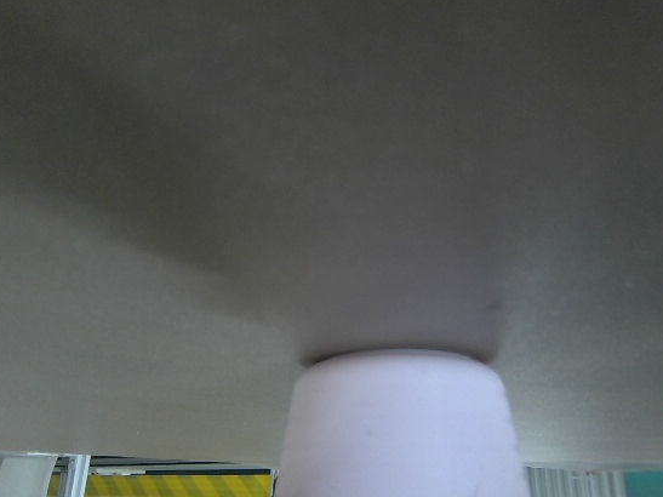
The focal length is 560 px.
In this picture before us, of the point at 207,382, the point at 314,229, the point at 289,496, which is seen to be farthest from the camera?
the point at 207,382

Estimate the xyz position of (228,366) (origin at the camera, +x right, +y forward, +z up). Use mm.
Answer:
(-29, 161, -34)

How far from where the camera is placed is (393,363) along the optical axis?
0.429 ft

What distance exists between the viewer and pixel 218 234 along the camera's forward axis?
3.06 inches

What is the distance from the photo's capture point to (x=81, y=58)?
0.047 meters

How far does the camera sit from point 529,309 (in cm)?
10.6

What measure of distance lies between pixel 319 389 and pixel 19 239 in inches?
3.05

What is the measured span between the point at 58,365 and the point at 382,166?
5.51 inches

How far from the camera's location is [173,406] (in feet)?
0.791

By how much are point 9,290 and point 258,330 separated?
0.157 ft

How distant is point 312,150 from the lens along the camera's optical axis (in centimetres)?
5.8

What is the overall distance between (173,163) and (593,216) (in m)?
0.051

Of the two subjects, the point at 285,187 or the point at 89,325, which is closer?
the point at 285,187

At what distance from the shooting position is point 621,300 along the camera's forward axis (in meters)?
0.099

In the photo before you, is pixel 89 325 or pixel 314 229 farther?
pixel 89 325

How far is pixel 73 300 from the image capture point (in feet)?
0.349

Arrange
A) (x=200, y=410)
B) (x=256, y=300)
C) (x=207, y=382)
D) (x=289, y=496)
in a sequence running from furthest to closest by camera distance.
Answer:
(x=200, y=410), (x=207, y=382), (x=289, y=496), (x=256, y=300)

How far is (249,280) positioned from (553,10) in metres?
0.065

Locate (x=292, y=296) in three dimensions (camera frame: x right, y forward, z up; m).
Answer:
(-0.007, 0.101, -0.009)

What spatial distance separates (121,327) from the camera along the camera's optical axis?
4.88 inches

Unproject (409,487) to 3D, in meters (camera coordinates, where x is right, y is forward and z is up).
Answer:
(0.015, 0.111, -0.048)

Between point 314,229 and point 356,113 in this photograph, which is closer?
point 356,113
